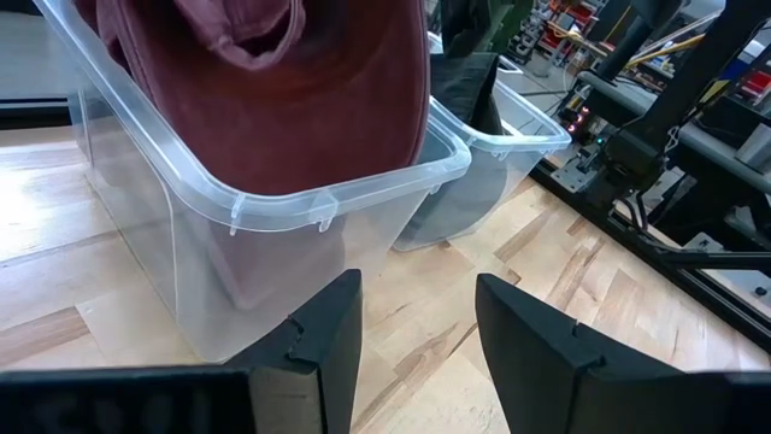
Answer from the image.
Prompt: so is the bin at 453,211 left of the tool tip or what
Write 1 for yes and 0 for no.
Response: 0

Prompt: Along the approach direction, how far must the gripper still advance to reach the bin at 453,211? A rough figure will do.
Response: approximately 11 in

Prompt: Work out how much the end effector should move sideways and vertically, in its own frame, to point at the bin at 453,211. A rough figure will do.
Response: right 2 in, down 3 in

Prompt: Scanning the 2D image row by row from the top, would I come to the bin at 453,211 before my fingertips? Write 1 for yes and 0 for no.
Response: 1

